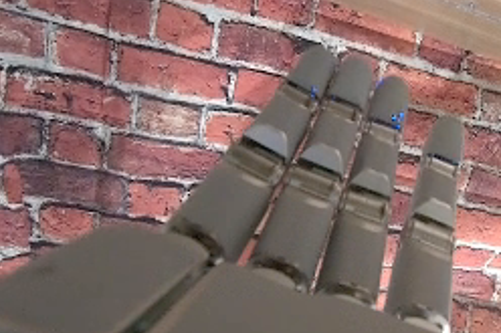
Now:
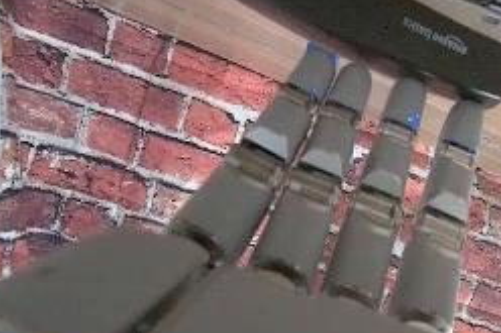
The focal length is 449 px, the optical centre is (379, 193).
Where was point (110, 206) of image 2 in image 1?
[94, 125]
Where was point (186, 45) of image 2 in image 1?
out of view
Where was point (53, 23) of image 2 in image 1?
out of view
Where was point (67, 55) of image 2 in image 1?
out of view
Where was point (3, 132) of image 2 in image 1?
out of view
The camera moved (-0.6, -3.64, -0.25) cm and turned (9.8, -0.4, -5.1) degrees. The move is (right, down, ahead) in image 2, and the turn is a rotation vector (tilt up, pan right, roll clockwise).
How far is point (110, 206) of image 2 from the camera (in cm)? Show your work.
Same point in image 1: (94, 125)
Lens distortion: small, but non-square pixels can throw off triangulation
Estimated depth ≈ 75.1 cm
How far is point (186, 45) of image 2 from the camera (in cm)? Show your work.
Same point in image 1: out of view, so can't triangulate
Estimated depth ≈ 73.7 cm
